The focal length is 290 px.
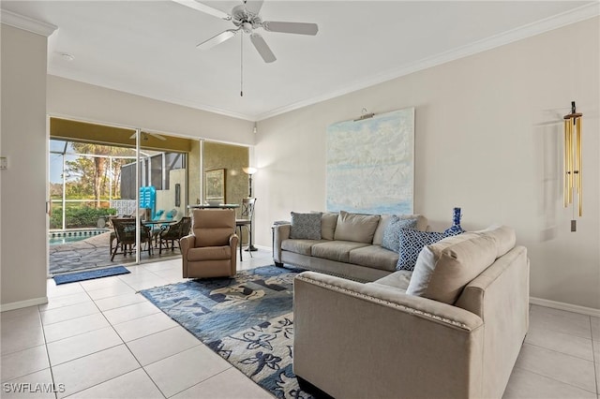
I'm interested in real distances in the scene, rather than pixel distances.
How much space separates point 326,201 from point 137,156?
339 centimetres

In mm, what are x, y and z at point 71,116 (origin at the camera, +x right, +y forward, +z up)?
(-3372, 4281, 1226)

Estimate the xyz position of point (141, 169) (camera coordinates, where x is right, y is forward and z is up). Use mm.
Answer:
(-2778, 5066, 516)

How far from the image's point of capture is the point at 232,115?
20.7ft

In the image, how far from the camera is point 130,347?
7.35ft

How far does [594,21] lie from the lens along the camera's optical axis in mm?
2842

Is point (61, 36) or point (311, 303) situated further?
point (61, 36)

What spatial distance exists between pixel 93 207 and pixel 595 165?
6623 mm

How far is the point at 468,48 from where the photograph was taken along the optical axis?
3543mm

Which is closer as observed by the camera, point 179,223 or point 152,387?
point 152,387

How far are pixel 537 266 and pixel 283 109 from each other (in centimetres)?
481

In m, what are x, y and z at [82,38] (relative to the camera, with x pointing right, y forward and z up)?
(-2.56, 3.40, 1.89)

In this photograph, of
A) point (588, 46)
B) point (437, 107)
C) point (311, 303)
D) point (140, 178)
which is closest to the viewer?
point (311, 303)

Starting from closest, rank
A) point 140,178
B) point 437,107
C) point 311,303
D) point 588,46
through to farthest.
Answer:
1. point 311,303
2. point 588,46
3. point 437,107
4. point 140,178

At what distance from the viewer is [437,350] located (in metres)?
1.15

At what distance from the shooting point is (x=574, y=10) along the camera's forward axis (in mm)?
2875

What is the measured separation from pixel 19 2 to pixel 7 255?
249cm

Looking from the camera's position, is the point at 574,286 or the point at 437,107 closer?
the point at 574,286

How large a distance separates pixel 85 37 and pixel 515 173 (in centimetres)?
517

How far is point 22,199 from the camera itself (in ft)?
10.0

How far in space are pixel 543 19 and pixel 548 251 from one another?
243 cm

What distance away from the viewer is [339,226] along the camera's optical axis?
4504mm

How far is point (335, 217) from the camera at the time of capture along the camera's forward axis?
4.69m
